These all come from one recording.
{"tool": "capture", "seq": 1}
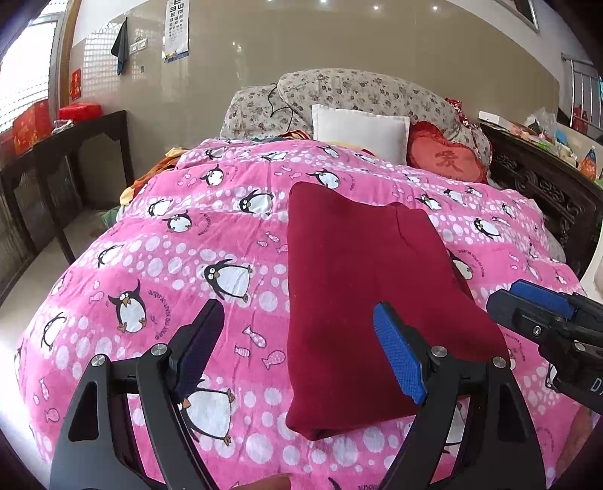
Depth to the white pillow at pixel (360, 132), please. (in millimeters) about 769 mm
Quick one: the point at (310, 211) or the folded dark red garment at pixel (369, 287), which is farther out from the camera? the point at (310, 211)
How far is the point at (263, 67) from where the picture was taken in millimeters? about 961 mm
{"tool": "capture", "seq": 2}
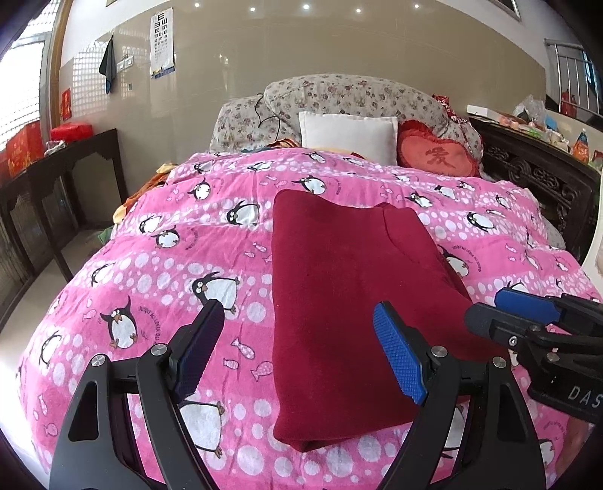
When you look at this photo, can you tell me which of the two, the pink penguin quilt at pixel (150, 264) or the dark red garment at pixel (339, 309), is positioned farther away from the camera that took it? the pink penguin quilt
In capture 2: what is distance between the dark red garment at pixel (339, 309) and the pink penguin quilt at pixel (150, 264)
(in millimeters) about 216 mm
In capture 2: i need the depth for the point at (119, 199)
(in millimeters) about 1402 mm
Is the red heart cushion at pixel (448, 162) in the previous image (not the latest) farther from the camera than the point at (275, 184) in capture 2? yes
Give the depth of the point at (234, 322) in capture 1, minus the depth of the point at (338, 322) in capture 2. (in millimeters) 48 mm
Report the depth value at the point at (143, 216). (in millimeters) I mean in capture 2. about 366 mm
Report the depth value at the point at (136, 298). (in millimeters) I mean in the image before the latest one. about 185 mm
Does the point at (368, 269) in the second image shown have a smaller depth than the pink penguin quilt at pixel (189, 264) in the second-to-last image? yes
